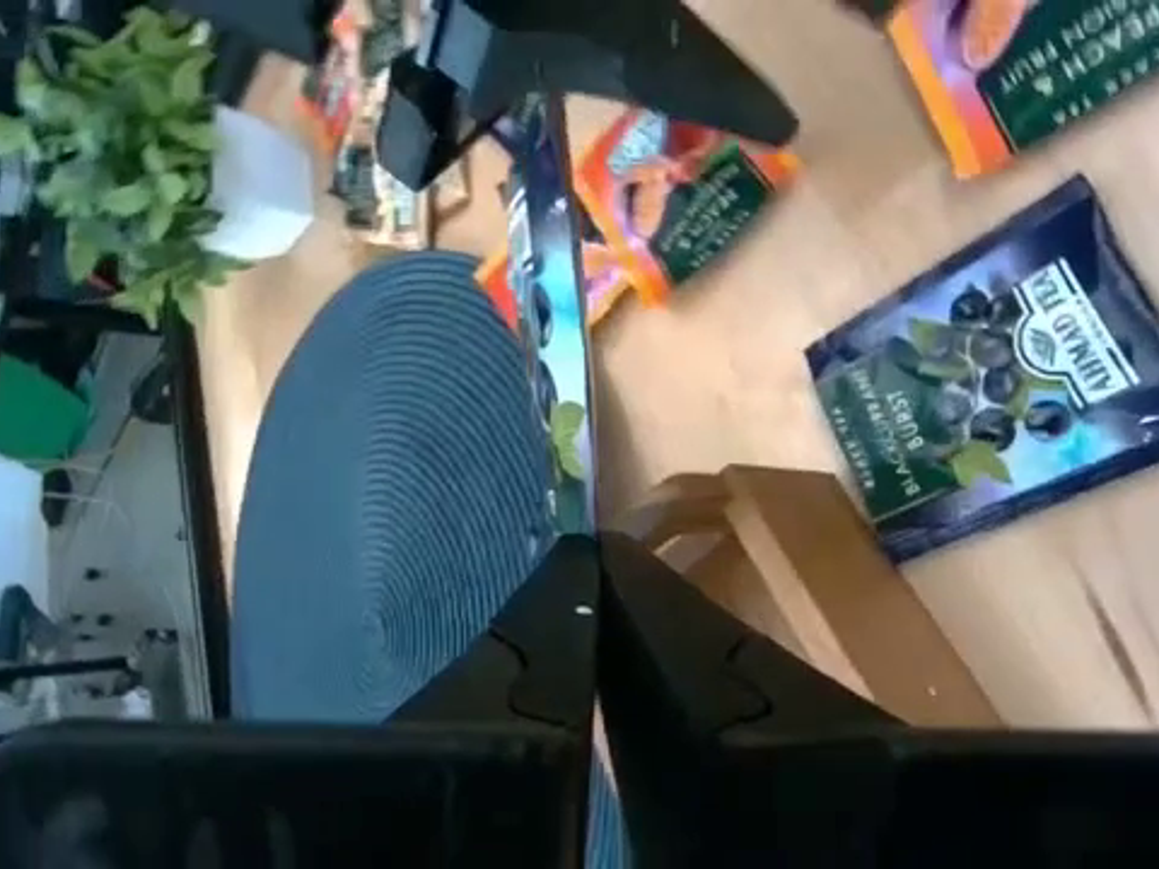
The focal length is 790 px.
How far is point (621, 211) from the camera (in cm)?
28.3
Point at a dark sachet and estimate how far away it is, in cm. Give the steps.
Pixel: (1015, 385)
Opposite edges: (931, 271), (1072, 493)
Apparent size = sqrt((1072 - 931)**2 + (493 - 271)**2) = 263 px
Actual size ~ 6.4 cm
Depth = focal length * actual size / apparent size = 790 * 6.4 / 263 = 19.2 cm
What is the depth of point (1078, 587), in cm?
16.9
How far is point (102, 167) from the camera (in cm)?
40.3
